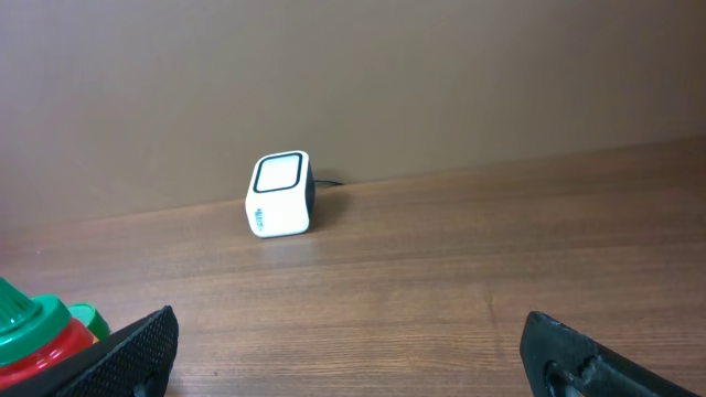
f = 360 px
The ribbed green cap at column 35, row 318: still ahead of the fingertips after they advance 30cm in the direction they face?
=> nope
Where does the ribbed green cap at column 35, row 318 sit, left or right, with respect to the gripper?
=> left
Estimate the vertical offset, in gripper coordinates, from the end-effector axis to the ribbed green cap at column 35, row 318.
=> 11.4cm down
